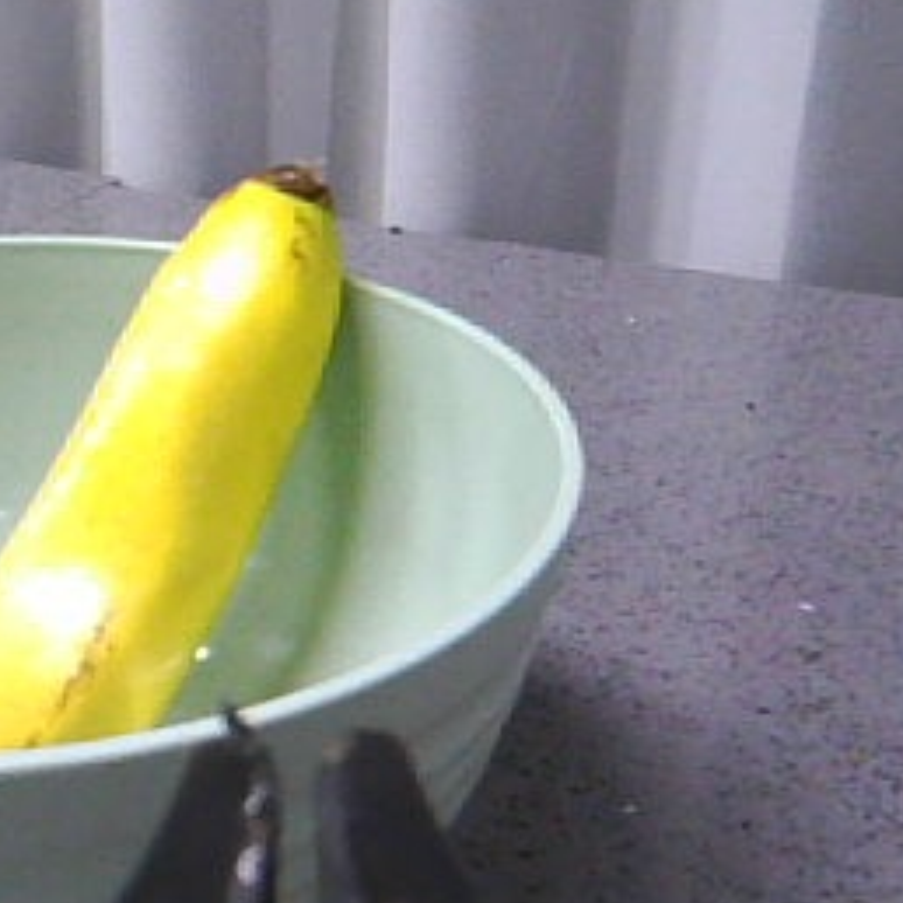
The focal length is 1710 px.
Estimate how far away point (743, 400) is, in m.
0.55
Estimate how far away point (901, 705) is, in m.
0.39
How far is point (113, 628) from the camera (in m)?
0.31
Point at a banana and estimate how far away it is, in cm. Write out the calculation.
Pixel: (113, 575)
Endpoints: (64, 448), (244, 564)
Size in pixels = sqrt((244 - 64)**2 + (564 - 448)**2) = 214 px
True size ~ 4.1 cm
Depth = focal length * true size / size in pixels = 1710 * 4.1 / 214 = 32.8 cm
